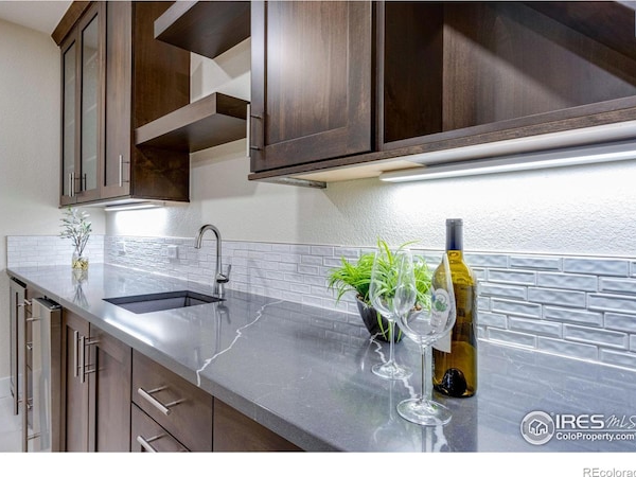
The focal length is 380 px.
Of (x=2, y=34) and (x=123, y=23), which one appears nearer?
(x=123, y=23)

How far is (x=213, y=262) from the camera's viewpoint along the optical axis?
2.00 metres

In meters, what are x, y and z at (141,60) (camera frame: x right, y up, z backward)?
(-0.97, 0.97, -2.08)

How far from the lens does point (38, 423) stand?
183 centimetres

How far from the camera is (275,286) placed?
1.67 meters

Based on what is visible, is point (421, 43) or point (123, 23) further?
point (123, 23)

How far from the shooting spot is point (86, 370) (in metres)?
1.46

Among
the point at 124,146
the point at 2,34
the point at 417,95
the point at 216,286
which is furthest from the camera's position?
the point at 2,34

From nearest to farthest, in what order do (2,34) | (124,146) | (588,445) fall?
(588,445) → (124,146) → (2,34)

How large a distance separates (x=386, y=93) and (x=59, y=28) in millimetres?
3124

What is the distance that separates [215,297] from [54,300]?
0.80m

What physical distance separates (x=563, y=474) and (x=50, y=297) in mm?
2078

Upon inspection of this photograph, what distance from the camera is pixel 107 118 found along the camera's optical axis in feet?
7.47

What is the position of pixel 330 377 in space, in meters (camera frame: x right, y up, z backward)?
(0.03, -0.29, -0.81)

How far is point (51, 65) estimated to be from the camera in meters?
3.04

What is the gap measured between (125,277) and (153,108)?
104 cm

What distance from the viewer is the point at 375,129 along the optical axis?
0.95 metres

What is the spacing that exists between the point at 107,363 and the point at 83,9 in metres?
2.49

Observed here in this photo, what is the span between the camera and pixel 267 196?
5.71 feet

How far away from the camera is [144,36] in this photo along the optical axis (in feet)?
6.84

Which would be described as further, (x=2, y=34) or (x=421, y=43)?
(x=2, y=34)

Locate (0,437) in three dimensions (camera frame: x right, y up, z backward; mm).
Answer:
(-1946, -1218, -2309)

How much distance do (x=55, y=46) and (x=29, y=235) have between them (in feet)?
5.09
